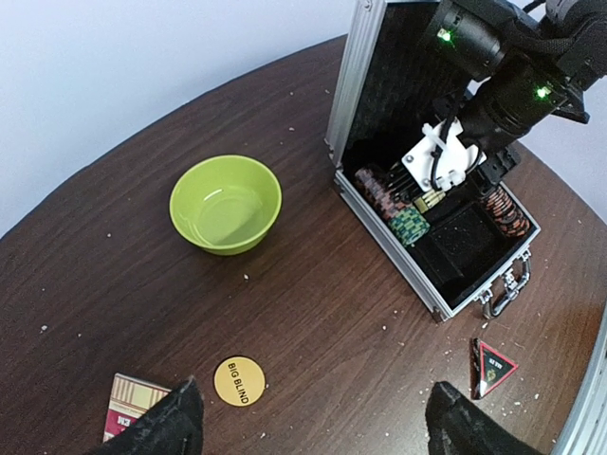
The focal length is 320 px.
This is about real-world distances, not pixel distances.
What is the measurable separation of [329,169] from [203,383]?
29.2 cm

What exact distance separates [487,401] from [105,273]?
44.6 cm

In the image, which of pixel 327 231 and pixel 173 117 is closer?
pixel 327 231

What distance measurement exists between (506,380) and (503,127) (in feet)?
0.885

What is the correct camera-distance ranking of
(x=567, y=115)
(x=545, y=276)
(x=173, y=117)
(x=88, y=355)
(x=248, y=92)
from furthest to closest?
(x=248, y=92) > (x=173, y=117) > (x=545, y=276) > (x=88, y=355) > (x=567, y=115)

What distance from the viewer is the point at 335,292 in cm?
32.7

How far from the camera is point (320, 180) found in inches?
15.56

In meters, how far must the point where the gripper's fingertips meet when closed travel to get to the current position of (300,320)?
0.218

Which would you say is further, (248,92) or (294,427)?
(248,92)

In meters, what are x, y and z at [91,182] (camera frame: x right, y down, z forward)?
(-0.302, -0.075, 0.363)

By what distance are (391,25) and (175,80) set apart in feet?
1.104

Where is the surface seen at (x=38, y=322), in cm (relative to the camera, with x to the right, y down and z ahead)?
(-31.7, 9.9, 26.7)

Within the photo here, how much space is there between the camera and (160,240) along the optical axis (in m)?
0.335

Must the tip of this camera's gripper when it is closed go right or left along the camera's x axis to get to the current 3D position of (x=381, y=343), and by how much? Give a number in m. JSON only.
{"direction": "right", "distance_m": 0.070}

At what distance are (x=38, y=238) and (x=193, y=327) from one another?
26.0cm

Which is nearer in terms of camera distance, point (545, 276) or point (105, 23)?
point (105, 23)

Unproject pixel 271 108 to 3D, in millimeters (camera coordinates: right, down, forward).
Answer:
(-60, -194, 454)

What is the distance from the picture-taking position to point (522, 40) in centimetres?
15.5

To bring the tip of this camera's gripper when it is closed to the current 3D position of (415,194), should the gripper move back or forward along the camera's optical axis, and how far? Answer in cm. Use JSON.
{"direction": "forward", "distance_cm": 17.5}

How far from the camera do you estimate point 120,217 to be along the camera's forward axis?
0.343 meters

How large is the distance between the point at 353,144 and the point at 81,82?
354mm

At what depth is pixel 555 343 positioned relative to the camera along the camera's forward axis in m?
0.314

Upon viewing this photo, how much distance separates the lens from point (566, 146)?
437 mm

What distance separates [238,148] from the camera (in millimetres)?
409

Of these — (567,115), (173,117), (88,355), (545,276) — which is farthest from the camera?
(173,117)

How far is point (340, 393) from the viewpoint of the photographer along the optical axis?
0.911ft

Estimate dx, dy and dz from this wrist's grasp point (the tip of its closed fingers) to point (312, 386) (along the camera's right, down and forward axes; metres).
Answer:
(0.000, 0.088, 0.186)
